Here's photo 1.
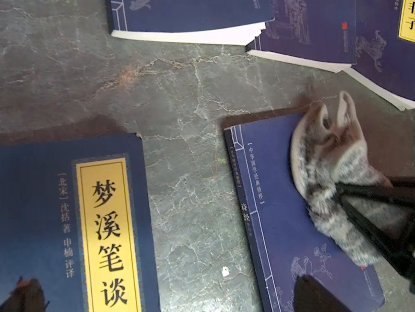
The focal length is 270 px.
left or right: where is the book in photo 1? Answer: left
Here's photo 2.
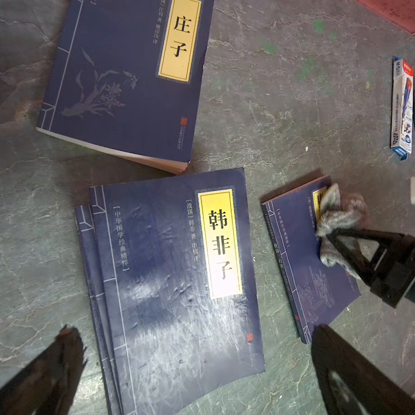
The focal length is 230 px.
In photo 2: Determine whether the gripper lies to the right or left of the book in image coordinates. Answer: right
